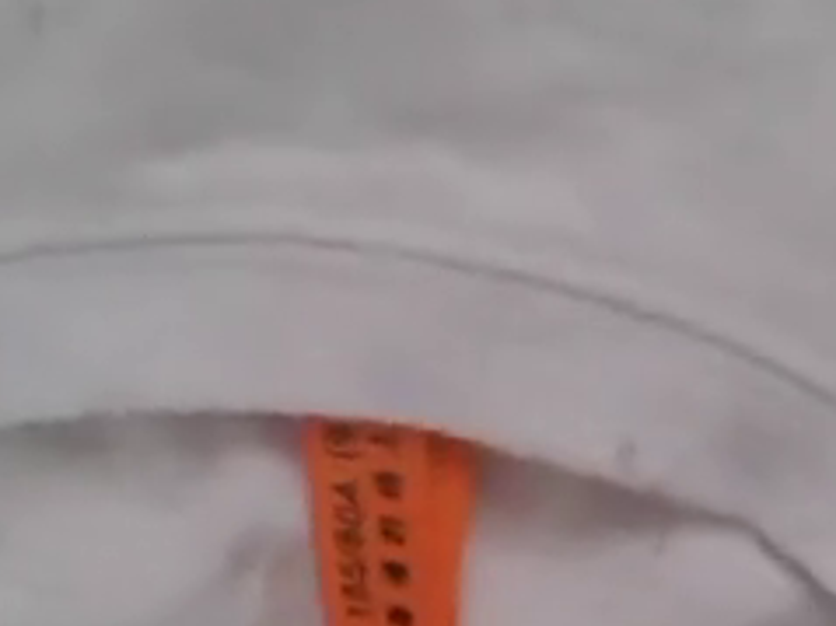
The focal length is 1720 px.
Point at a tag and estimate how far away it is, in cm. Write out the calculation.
Pixel: (397, 561)
Edge pixels: (318, 567), (465, 565)
Span in the image = √((465 − 318)² + (567 − 565)²) = 147 px
Actual span ≈ 1.6 cm
Distance = focal length × actual span ÷ span in the image = 1720 × 1.6 ÷ 147 = 18.7 cm
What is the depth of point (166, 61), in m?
0.18
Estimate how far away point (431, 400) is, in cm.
18.3
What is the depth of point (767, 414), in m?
0.18
